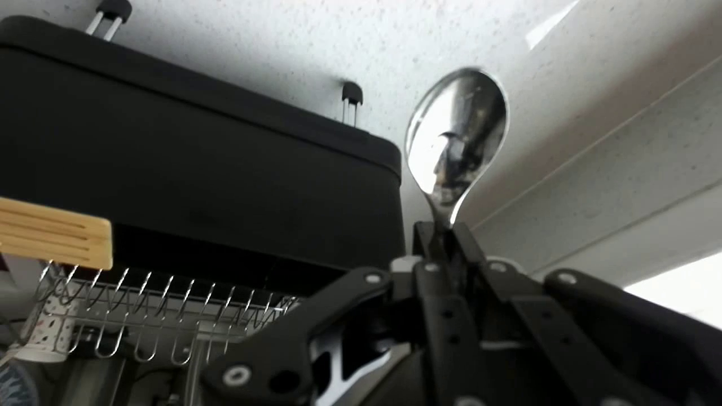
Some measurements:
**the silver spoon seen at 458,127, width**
roughly 0.037 m

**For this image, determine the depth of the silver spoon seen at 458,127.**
Its depth is about 0.170 m.

